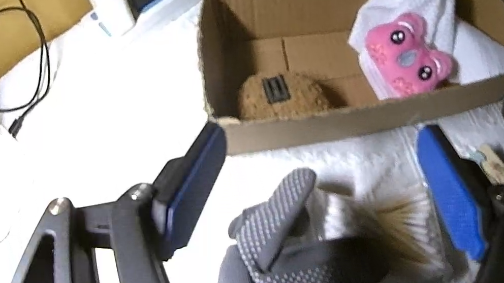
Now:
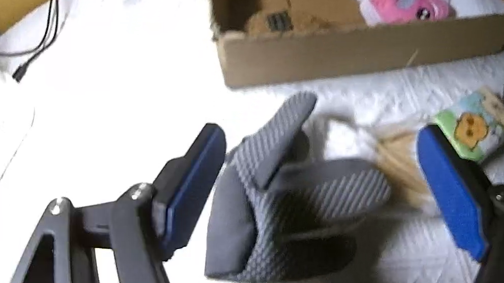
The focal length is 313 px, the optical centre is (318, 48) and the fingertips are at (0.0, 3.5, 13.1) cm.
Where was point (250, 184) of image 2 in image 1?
[254, 268]
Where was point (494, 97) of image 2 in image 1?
[495, 156]
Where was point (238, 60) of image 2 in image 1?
[234, 134]
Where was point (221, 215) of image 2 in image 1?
out of view
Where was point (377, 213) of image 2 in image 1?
out of view
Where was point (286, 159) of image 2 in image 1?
[287, 238]
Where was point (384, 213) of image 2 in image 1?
out of view
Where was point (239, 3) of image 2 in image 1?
[234, 59]
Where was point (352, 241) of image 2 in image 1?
out of view
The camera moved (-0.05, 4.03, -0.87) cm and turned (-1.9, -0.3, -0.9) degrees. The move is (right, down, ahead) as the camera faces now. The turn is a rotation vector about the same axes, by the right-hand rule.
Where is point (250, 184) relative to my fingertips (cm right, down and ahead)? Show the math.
Same point in image 1: (254, 268)
Lens distortion: too large to triangulate
Depth by eye ~ 14.1 cm
Right of the camera ~ -3.3 cm
Down from the camera ~ 6.7 cm
Offset = (right, down, depth) - fingertips = (-3.3, 6.7, 14.1) - (0.0, 3.5, 13.1) = (-3.3, 3.2, 1.0) cm
Between the fingers? no
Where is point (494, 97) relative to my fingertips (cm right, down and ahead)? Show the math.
Same point in image 1: (495, 156)
Lens distortion: too large to triangulate
Depth by eye ~ 21.2 cm
Right of the camera ~ 13.6 cm
Down from the camera ~ 3.8 cm
Offset = (right, down, depth) - fingertips = (13.6, 3.8, 21.2) - (0.0, 3.5, 13.1) = (13.6, 0.3, 8.1) cm
Between the fingers? no
